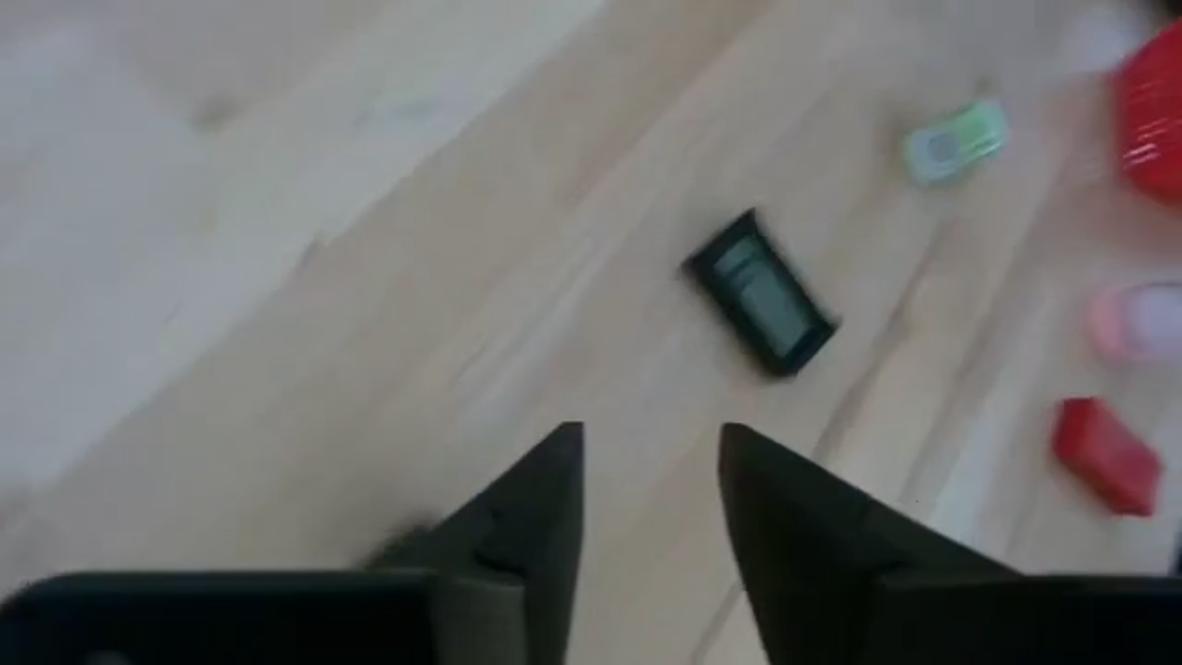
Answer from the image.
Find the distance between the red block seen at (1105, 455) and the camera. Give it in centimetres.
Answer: 29.7 cm from the camera.
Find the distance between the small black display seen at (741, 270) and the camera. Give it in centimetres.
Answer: 23.0 cm from the camera.
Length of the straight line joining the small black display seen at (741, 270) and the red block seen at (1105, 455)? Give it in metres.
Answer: Just about 0.227 m.
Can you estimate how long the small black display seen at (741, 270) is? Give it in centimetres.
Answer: About 6.0 cm.
